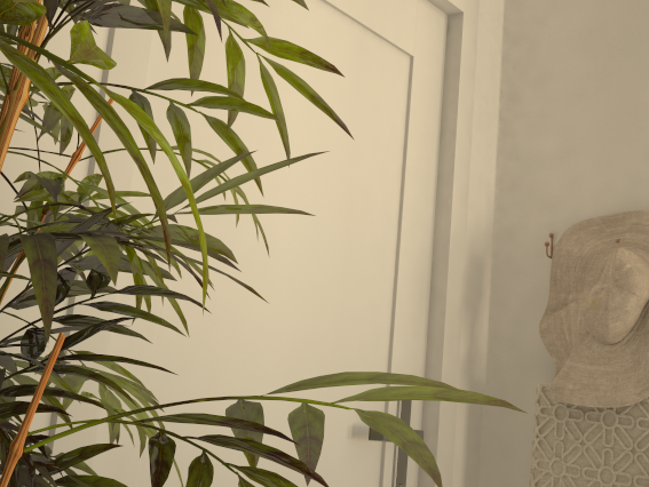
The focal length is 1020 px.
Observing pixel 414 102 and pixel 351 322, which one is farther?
pixel 414 102

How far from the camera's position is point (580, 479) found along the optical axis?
6.17 ft

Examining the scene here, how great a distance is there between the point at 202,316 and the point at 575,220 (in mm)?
897

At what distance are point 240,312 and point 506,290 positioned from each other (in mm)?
748

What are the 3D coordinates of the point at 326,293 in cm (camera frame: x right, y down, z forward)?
(0, 8, 175)

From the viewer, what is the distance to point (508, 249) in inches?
84.3

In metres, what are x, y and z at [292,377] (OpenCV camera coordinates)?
(-0.05, 0.22, 1.67)

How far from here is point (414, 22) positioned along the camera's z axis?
6.58 feet

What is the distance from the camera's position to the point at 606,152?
204 centimetres

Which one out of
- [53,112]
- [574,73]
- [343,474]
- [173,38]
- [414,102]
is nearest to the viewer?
[53,112]

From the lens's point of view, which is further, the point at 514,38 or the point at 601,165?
the point at 514,38

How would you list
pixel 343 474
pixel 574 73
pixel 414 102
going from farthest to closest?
pixel 574 73, pixel 414 102, pixel 343 474

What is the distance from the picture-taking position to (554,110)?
2.13 meters

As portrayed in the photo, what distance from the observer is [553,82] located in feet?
7.05

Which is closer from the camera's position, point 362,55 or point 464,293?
point 362,55

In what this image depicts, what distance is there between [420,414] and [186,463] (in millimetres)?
620

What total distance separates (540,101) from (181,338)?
1.05m

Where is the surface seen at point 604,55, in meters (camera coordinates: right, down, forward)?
(0.59, -0.40, 2.09)

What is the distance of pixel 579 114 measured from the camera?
2.10 metres

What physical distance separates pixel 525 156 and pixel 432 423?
612 millimetres

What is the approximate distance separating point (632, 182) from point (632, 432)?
19.6 inches

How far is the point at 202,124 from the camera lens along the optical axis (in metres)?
1.52

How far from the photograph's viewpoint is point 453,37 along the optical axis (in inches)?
82.5
